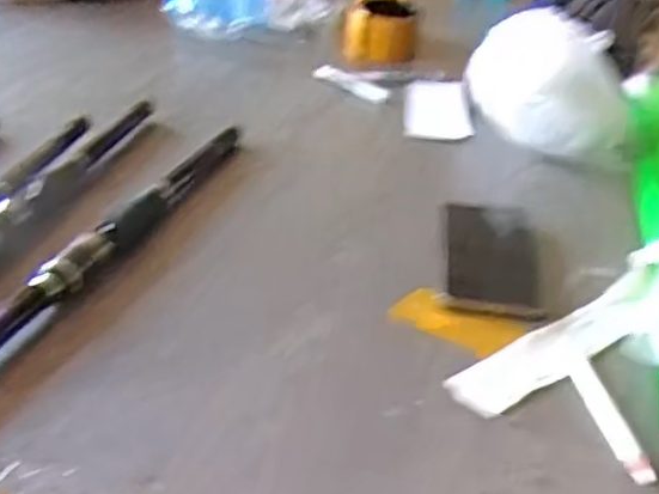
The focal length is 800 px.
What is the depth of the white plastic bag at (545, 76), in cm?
80.0
